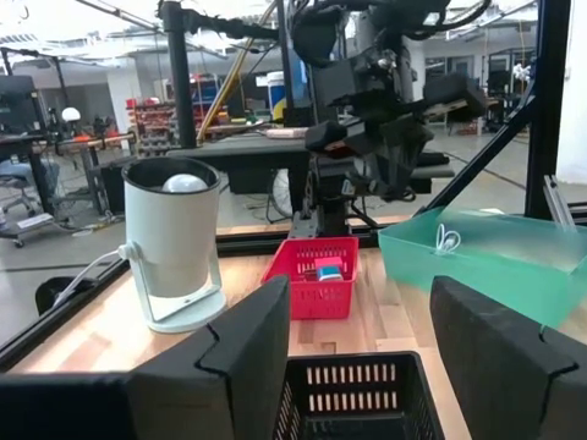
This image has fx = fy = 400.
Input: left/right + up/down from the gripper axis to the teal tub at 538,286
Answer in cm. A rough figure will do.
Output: right 21, down 15
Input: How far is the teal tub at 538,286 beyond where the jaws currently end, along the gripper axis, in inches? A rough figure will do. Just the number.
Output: 10
